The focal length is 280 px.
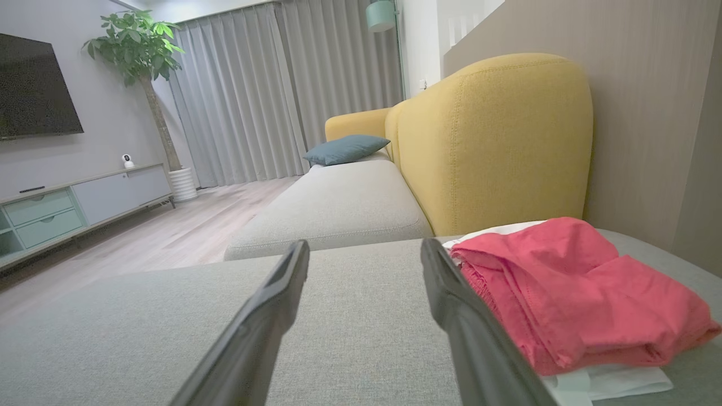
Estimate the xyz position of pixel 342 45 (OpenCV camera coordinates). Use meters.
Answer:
(-0.240, -2.257, 3.441)

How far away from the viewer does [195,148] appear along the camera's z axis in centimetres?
390.9

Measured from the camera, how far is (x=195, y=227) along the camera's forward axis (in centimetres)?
218.7

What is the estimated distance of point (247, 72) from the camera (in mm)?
3554

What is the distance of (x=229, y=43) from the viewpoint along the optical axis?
3444mm

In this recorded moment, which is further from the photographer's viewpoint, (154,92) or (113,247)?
(154,92)

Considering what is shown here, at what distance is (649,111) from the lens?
0.44 m

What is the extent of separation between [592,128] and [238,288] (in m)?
0.71

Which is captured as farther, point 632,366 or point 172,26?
point 172,26

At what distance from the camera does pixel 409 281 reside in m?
0.36

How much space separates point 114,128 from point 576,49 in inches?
145.34

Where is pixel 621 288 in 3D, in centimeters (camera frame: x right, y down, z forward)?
(22.0, 5.4, 22.7)

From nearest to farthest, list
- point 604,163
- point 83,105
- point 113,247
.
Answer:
point 604,163 < point 113,247 < point 83,105

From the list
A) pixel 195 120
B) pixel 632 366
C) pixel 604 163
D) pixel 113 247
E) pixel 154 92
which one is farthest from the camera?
pixel 195 120

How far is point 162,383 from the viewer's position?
0.26m

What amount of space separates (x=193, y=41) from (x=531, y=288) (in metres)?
4.62

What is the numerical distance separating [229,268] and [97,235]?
2.83 meters

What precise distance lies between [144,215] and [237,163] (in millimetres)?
1430

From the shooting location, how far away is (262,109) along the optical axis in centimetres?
370.6

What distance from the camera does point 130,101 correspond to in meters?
2.93

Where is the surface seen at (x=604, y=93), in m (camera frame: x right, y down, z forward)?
(0.475, -0.258, 0.521)

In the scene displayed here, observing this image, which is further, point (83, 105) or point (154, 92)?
point (154, 92)

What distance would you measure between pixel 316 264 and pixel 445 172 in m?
0.35
